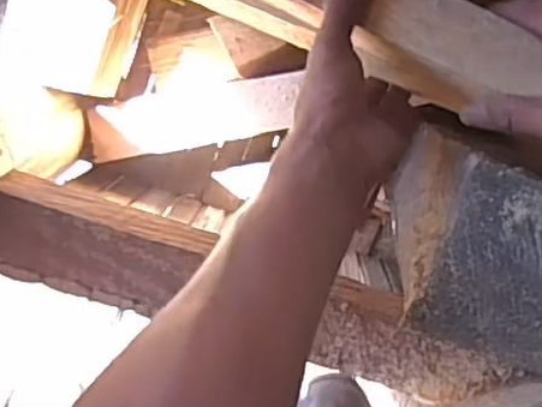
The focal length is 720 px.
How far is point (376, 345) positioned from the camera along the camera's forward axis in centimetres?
43.4

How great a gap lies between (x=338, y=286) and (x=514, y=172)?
0.133 metres

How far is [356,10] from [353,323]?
18.9 centimetres

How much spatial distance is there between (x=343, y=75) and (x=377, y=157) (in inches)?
2.08

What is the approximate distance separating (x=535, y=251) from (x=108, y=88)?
14.44 inches

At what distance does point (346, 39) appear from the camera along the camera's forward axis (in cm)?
42.4

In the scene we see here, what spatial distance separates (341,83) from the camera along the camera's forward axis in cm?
40.7

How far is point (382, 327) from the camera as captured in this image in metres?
0.430

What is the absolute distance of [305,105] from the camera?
1.331 ft

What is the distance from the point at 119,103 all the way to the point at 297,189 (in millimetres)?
299

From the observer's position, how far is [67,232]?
423 millimetres

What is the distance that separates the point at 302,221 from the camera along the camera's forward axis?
0.367 m

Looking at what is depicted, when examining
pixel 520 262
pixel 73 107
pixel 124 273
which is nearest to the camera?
pixel 520 262

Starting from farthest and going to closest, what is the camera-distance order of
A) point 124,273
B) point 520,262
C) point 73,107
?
point 73,107
point 124,273
point 520,262

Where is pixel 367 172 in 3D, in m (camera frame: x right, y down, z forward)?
(0.055, -0.018, 0.407)

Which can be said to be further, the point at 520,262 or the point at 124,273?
the point at 124,273

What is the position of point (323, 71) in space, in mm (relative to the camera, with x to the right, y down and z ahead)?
(31, -76, 408)

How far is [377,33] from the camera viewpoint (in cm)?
43.1

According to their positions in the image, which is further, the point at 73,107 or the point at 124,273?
the point at 73,107

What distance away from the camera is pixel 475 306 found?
40.3 cm

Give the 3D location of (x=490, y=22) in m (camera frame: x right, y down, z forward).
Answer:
(0.131, -0.108, 0.405)

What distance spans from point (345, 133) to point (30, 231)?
0.177m
